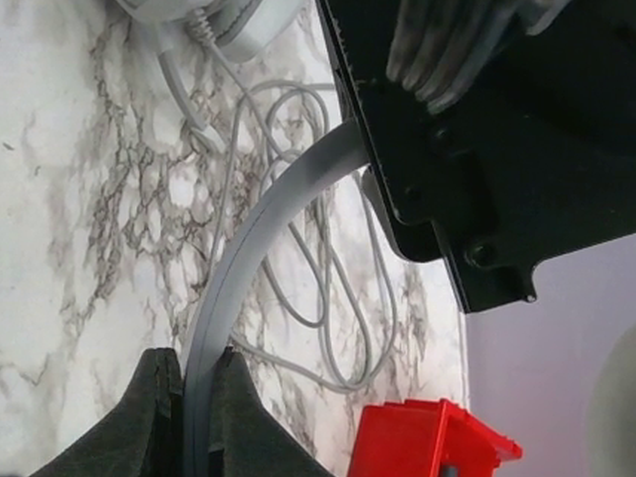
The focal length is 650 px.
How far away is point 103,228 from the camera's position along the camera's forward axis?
36.9cm

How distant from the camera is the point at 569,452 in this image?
0.627 meters

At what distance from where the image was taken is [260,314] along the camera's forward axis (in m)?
0.460

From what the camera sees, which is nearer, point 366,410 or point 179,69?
point 179,69

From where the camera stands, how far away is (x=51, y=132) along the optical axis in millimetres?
349

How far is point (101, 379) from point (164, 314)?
0.193ft

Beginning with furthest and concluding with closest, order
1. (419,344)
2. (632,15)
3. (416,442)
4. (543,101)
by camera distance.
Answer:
(419,344), (416,442), (543,101), (632,15)

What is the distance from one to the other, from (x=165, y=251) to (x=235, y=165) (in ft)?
0.291

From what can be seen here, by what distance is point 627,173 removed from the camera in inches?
4.49

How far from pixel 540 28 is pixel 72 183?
312 mm

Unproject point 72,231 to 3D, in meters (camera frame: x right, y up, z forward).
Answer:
(-0.140, 0.005, 0.352)

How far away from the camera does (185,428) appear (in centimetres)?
9.1

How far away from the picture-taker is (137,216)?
1.274 ft

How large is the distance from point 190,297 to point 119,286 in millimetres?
55

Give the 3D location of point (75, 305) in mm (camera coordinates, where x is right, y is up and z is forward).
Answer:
(-137, -38, 348)

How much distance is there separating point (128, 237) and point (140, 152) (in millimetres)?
54

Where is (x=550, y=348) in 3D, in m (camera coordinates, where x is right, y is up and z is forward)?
(0.218, -0.106, 0.642)

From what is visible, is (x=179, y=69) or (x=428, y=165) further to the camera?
(x=179, y=69)

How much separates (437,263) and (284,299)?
22.8cm

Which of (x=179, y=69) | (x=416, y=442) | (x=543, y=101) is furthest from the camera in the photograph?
(x=416, y=442)

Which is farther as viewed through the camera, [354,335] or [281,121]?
[354,335]

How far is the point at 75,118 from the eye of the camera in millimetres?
362

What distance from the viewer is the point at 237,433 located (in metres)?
0.091
